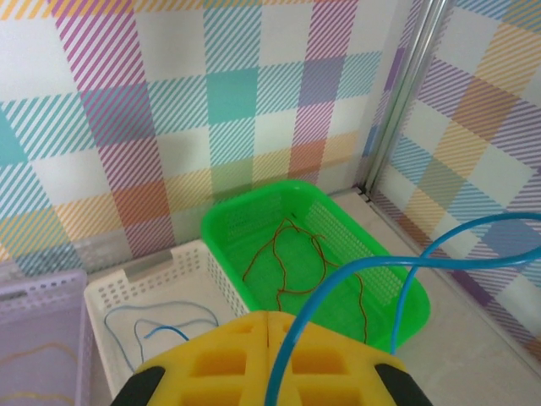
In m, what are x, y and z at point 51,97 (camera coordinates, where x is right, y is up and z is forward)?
(-0.272, 0.135, 0.418)

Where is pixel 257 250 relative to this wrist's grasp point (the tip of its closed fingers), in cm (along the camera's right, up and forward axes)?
(-1.8, -6.0, 58.9)

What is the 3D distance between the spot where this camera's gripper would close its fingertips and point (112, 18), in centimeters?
43.7

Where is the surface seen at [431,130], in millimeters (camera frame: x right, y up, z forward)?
(347, 154, 691)

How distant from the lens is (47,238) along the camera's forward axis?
0.550 m

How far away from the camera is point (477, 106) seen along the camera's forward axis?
59.5 cm

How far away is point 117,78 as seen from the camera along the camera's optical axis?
44.0 cm

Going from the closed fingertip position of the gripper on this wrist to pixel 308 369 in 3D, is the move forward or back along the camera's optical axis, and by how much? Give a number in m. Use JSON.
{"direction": "back", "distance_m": 0.020}

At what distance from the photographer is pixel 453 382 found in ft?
1.739

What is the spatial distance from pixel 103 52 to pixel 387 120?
588 millimetres

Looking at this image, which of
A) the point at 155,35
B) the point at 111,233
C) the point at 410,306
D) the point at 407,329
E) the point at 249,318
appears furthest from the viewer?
the point at 111,233

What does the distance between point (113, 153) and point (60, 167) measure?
7.5cm

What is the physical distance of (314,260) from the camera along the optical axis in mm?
675

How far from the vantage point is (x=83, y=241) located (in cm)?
58.7

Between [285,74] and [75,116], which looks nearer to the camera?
[75,116]

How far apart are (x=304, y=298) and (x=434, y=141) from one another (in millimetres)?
423

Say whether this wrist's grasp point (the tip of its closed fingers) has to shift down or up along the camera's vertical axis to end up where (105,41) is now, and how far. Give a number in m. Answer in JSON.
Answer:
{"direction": "up", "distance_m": 0.236}

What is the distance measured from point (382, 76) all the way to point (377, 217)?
31.6cm

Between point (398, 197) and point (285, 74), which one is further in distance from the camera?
point (398, 197)

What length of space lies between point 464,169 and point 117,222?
670 mm

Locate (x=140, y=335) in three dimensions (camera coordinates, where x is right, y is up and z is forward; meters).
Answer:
(-0.205, -0.216, 0.542)

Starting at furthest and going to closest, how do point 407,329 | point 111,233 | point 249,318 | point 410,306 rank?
point 111,233 → point 410,306 → point 407,329 → point 249,318

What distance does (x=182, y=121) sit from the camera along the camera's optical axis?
52.6 centimetres

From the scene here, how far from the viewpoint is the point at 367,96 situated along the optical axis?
0.688 meters

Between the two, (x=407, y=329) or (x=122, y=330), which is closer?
(x=407, y=329)

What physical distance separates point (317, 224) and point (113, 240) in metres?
0.403

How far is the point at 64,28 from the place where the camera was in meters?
0.379
